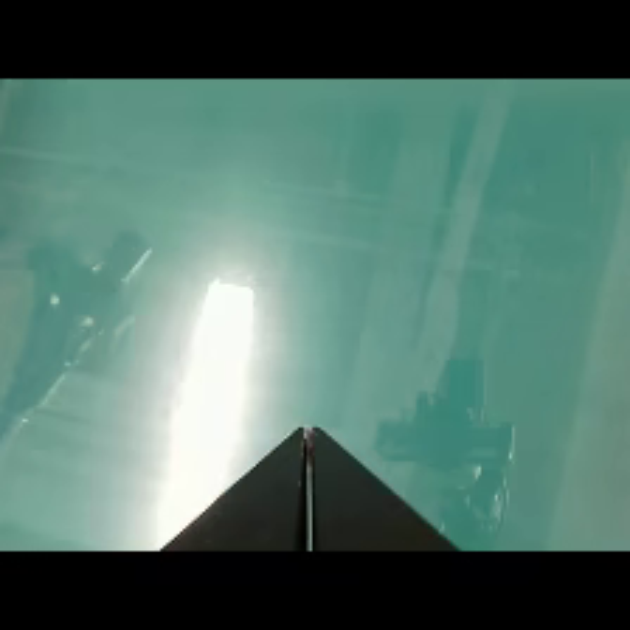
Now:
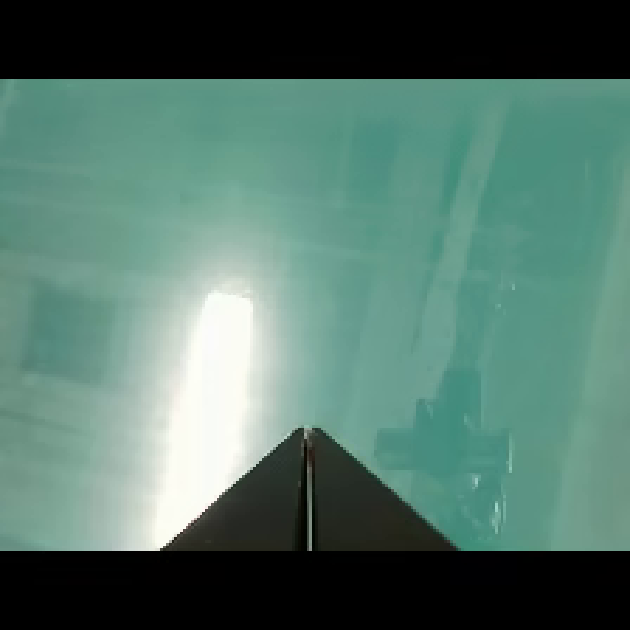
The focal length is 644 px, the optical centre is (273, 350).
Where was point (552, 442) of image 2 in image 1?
[553, 434]
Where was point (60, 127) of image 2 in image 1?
[61, 117]
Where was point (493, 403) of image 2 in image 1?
[495, 394]
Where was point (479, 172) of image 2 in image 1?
[482, 163]
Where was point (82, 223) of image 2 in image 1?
[84, 214]
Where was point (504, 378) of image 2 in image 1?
[506, 369]
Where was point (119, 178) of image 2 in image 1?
[121, 168]
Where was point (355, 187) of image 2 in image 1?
[357, 177]
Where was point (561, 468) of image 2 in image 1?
[562, 459]
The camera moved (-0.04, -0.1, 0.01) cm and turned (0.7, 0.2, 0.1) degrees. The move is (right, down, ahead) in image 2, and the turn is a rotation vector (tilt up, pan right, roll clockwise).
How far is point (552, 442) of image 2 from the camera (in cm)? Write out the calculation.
In image 1: (553, 434)
Lens distortion: small
Corrected for the turn = (553, 434) rotated by (-0.7, -0.2, -0.1) degrees = (551, 441)
Shift in x = 551 - 552 = -1 px, too small to triangulate
Depth: about 33.3 cm
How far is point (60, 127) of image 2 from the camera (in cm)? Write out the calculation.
In image 1: (61, 117)
Lens distortion: small
Corrected for the turn = (61, 117) rotated by (-0.7, -0.2, -0.1) degrees = (59, 126)
Shift in x = 59 - 60 = -1 px, too small to triangulate
Depth: about 40.7 cm
